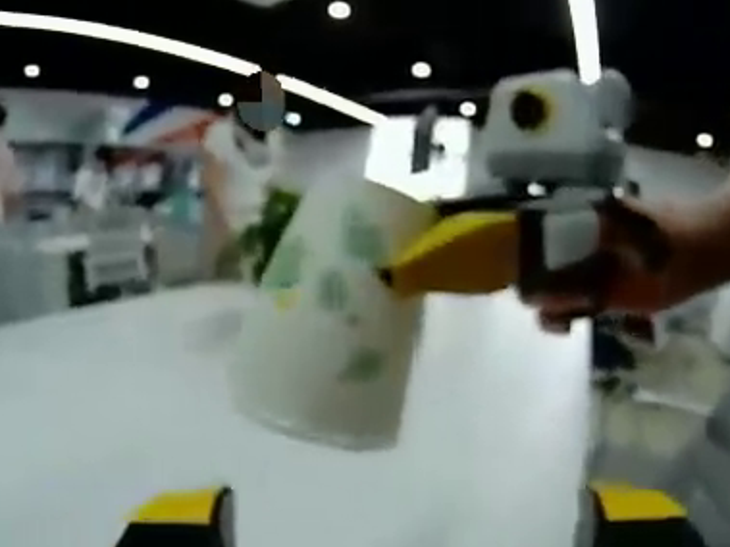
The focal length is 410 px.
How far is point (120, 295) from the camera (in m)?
2.441
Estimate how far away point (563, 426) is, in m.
0.578
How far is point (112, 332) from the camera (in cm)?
74.9
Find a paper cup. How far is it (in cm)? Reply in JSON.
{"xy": [326, 341], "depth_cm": 12.4}
